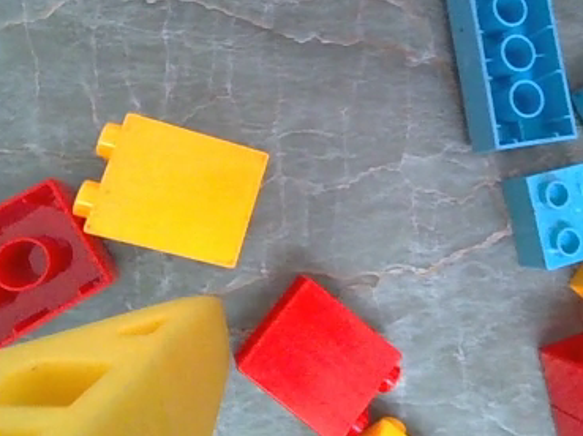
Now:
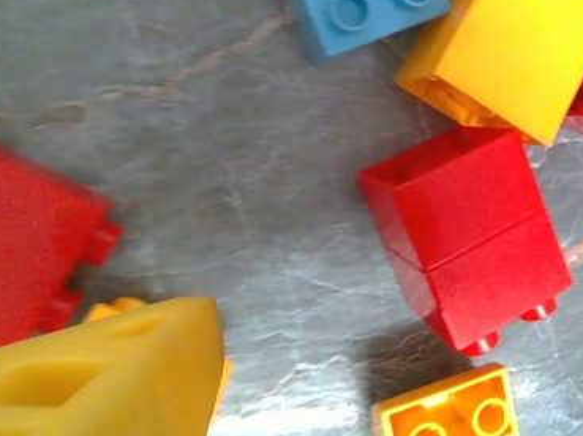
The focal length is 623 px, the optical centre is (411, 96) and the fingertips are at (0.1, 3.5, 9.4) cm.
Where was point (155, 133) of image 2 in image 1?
[418, 301]
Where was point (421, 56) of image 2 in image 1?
out of view
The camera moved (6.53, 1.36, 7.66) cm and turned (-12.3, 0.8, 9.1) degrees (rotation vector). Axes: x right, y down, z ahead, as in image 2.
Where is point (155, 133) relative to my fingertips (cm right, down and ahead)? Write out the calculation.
Same point in image 1: (418, 301)
Lens distortion: small
Corrected for the turn = (418, 301) rotated by (12.3, -0.8, -9.1) degrees = (430, 158)
Shift in x = 430 - 155 = 275 px
Pixels from centre = 430 - 411 = 19 px
Depth = (focal length * move right - pixels from centre * move ahead) / shift = (623 * 6.53 - 19 * 7.66) / 275 = (4068.19 - 145.54) / 275 = 3922.65 / 275 = 14.3 cm
Right of the camera = (x - centre x) * depth / focal length = (155 - 411) * 14.3 / 623 = -5.9 cm
Down from the camera = (y - centre y) * depth / focal length = (133 - 96) * 14.3 / 623 = 0.8 cm
Offset = (right, down, depth) - fingertips = (-5.9, 0.8, 14.3) - (0.1, 3.5, 9.4) = (-6.0, -2.7, 4.9) cm
If I closed now, would that point be between the fingertips? no
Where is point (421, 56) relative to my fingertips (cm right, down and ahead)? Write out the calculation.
Same point in image 1: out of view, so can't triangulate
Depth by eye ~ 14.9 cm
Right of the camera = (x - centre x) * depth / focal length = (421 - 411) * 14.9 / 623 = 0.2 cm
Down from the camera = (y - centre y) * depth / focal length = (56 - 96) * 14.9 / 623 = -1.0 cm
Offset = (right, down, depth) - fingertips = (0.2, -1.0, 14.9) - (0.1, 3.5, 9.4) = (0.1, -4.5, 5.5) cm
If I closed now, would that point be between the fingertips? no
